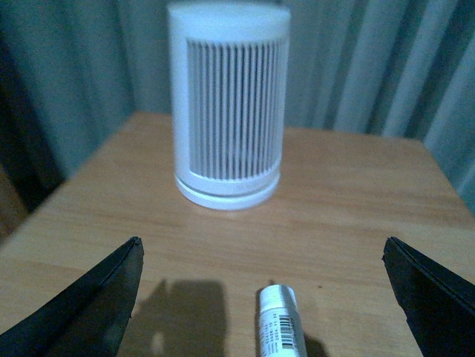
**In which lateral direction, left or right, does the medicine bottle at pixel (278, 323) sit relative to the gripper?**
right

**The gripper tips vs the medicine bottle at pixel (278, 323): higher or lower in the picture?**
higher

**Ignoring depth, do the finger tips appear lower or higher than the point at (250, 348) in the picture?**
higher

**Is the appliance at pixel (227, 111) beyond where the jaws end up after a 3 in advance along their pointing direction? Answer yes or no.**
yes

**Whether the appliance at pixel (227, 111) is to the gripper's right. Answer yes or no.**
no

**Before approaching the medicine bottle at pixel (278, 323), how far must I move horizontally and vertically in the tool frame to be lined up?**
right: 0.7 in / down: 4.2 in

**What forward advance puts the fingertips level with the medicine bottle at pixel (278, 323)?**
approx. 1.8 in

